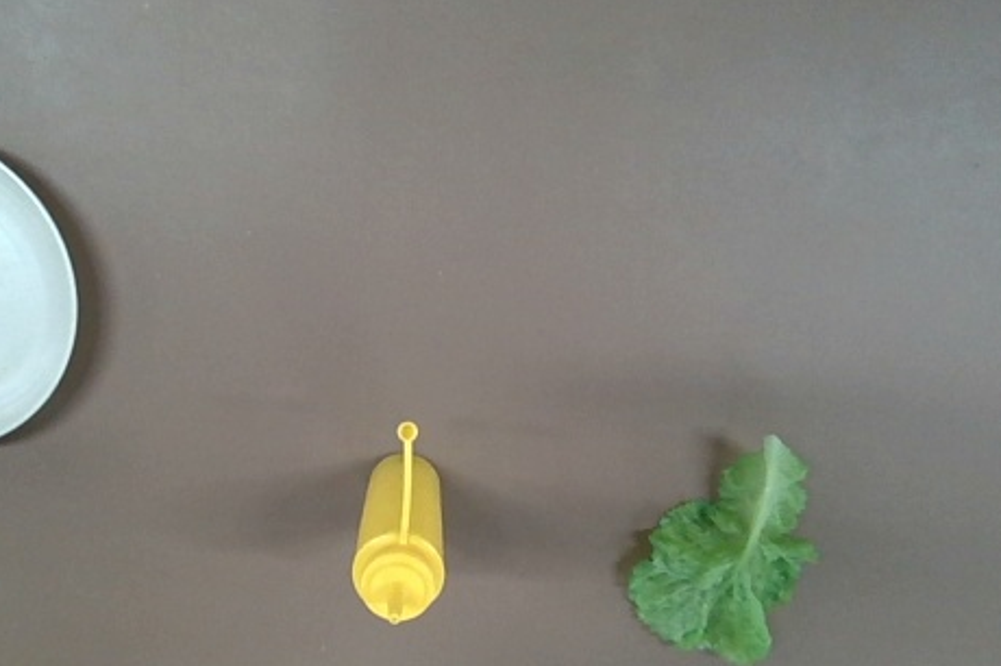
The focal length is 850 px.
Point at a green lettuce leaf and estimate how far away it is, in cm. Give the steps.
Pixel: (727, 558)
Edge pixels: (668, 511), (797, 578)
Apparent span = sqrt((797 - 668)**2 + (578 - 511)**2) = 145 px
Physical span ~ 10.2 cm
Distance = focal length * physical span / apparent span = 850 * 10.2 / 145 = 59.8 cm
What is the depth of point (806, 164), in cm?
51.4
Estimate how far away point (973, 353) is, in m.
0.545
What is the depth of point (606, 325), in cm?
54.1
